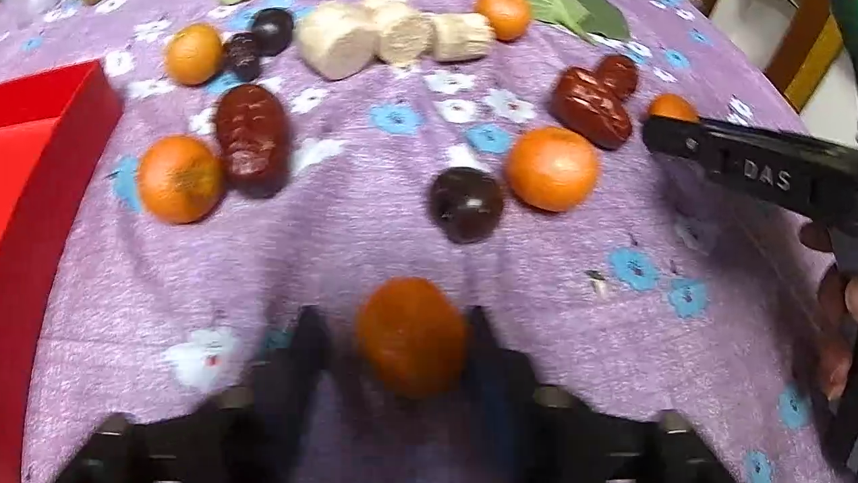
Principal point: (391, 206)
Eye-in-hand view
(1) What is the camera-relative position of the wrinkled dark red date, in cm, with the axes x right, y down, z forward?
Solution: (-5.2, -2.5, 14.2)
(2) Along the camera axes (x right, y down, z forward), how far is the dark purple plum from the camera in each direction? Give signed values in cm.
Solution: (2.4, -0.2, 13.7)
